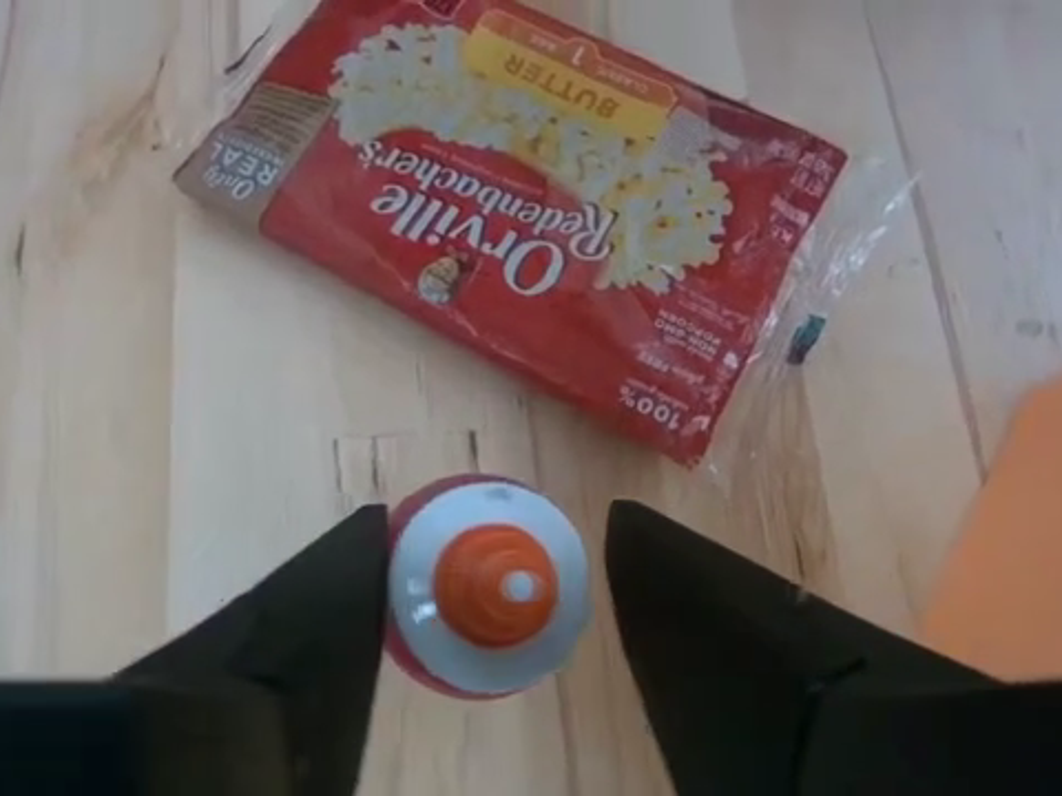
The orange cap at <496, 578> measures 1.5 cm across.
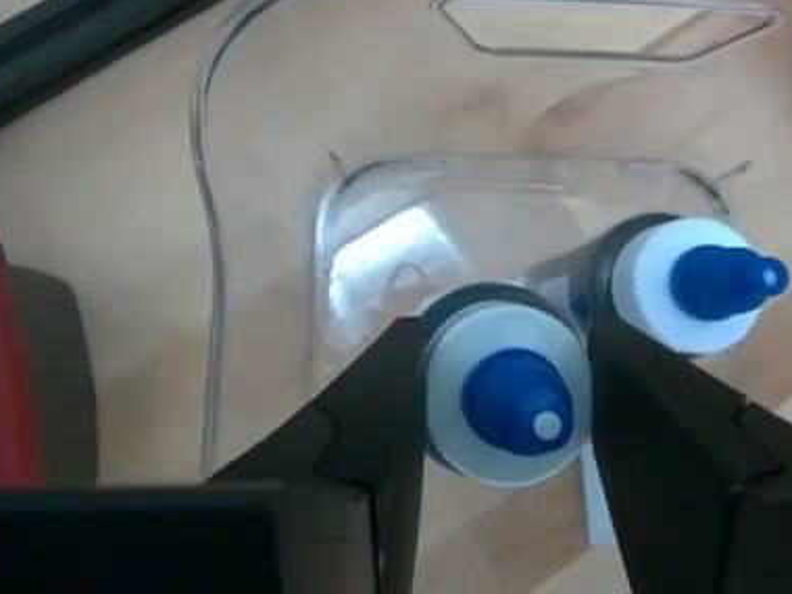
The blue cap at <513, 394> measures 1.5 cm across.
